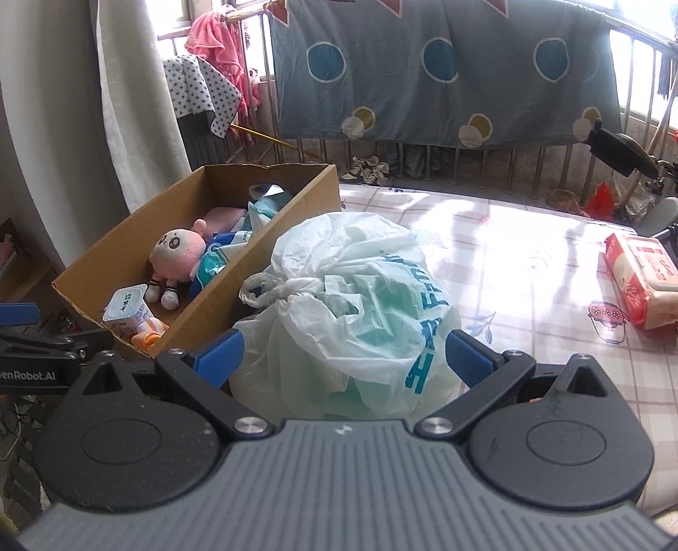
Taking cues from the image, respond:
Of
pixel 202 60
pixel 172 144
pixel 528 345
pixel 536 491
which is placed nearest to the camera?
pixel 536 491

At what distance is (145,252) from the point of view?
42.7cm

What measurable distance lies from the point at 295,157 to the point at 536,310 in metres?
1.740

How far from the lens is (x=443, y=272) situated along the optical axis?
1.522 feet

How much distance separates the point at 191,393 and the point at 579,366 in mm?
109

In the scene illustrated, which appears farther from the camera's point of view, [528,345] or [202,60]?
[202,60]

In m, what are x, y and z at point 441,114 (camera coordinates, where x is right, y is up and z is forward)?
(0.448, 0.698, 1.318)

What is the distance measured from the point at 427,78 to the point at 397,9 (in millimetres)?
364

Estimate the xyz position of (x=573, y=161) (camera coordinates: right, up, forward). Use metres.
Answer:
(1.161, 0.520, 1.244)

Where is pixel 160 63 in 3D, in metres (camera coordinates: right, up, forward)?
(-0.544, 0.587, 0.668)

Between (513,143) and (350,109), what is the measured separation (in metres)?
0.826

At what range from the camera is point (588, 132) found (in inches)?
41.96

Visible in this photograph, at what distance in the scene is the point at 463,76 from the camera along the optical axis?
1.160 m

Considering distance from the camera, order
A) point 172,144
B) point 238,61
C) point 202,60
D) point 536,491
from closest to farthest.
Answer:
point 536,491, point 172,144, point 202,60, point 238,61

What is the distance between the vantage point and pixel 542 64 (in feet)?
3.200

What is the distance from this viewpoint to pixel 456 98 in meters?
1.237

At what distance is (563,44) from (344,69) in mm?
1068

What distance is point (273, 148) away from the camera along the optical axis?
1844 millimetres

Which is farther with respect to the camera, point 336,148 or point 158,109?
point 336,148

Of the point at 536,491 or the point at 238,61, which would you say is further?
the point at 238,61

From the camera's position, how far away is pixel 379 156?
164.2cm

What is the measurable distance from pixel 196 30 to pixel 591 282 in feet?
7.468

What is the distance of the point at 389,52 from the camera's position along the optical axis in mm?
1215
